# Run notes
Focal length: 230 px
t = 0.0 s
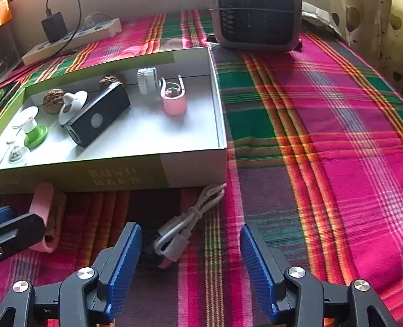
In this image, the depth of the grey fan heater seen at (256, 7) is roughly 9.1 inches.
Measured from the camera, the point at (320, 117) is 7.6 inches away.
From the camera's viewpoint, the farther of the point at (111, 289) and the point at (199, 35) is the point at (199, 35).
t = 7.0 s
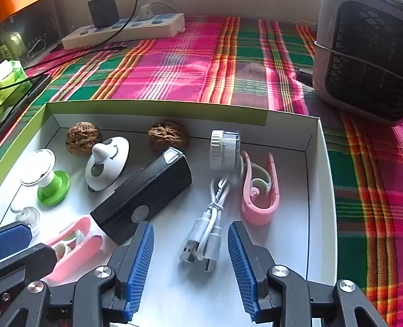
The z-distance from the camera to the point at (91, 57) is 13.0 inches.
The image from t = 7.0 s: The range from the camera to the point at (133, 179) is 5.2 inches.
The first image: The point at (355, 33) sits 12.0 inches from the camera.
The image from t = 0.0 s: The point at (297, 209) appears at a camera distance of 5.4 inches.
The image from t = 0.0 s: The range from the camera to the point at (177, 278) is 4.6 inches.
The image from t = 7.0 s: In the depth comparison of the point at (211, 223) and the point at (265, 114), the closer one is the point at (211, 223).
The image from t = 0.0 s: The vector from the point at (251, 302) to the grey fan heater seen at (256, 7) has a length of 11.6 inches.
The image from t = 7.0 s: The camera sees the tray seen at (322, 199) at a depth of 4.7 inches.
